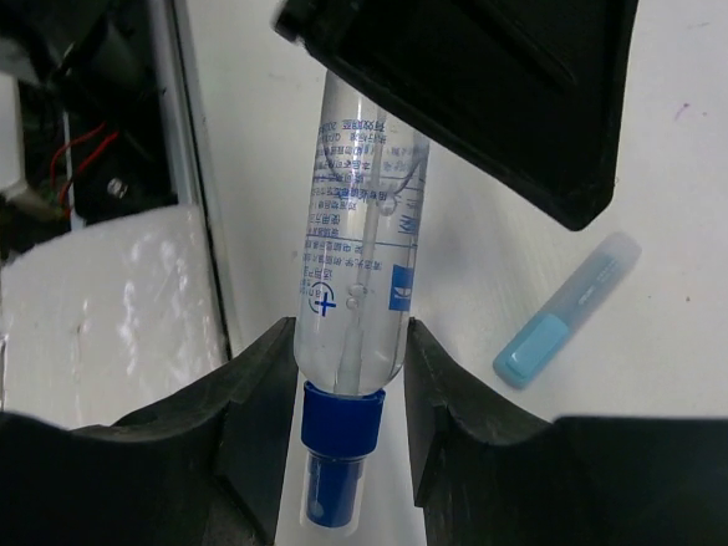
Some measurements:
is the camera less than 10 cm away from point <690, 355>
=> no
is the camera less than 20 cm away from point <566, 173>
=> yes
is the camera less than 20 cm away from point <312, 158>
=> no
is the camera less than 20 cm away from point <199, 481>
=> yes
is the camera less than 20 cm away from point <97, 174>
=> no
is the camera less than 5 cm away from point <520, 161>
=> no
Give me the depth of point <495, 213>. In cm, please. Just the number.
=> 32.4
